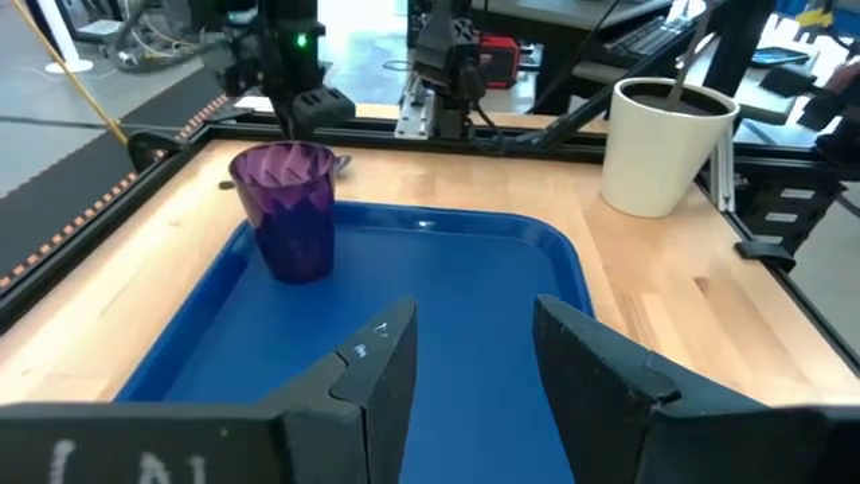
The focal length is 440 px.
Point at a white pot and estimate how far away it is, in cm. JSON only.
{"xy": [660, 141], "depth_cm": 46.9}
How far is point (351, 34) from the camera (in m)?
4.316
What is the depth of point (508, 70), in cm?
331.4
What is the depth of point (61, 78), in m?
3.127
